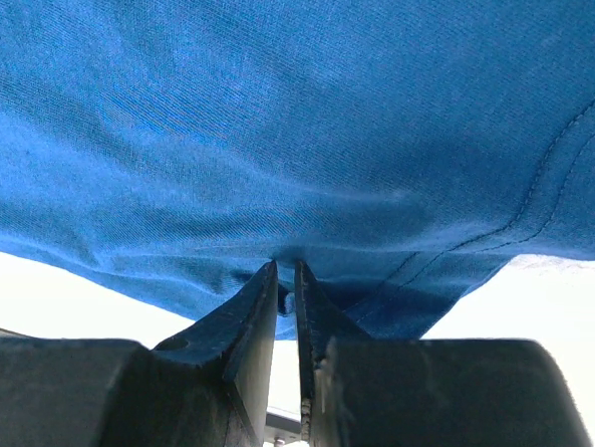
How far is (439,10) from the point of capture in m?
0.078

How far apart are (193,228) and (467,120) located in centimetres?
9.5

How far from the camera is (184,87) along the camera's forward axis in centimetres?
10.4

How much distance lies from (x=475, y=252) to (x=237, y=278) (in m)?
0.088

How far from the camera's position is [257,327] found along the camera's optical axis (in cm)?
10.5

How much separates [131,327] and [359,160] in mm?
197

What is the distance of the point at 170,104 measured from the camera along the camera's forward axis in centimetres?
10.8

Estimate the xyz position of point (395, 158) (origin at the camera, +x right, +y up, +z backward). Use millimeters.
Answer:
(25, 17, -102)

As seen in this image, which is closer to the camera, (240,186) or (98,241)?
(240,186)

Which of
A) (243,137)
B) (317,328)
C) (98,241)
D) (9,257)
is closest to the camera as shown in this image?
(317,328)

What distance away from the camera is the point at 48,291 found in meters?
0.221

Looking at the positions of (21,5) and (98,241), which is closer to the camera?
(21,5)

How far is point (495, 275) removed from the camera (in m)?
0.143

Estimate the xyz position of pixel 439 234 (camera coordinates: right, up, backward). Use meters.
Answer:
(0.041, -0.003, -0.114)

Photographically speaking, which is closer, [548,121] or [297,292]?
[548,121]

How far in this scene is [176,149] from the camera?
0.392 feet

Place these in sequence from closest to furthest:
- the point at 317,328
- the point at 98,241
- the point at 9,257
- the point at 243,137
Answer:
the point at 317,328
the point at 243,137
the point at 98,241
the point at 9,257

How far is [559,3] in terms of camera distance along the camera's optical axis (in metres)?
0.074

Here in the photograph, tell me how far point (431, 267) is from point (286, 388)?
0.191 m

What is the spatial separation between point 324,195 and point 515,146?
5.1cm

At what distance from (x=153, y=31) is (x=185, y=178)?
1.83 inches

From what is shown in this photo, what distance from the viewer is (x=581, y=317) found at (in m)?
0.154

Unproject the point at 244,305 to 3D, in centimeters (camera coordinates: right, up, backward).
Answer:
(-1.4, -2.1, -10.2)
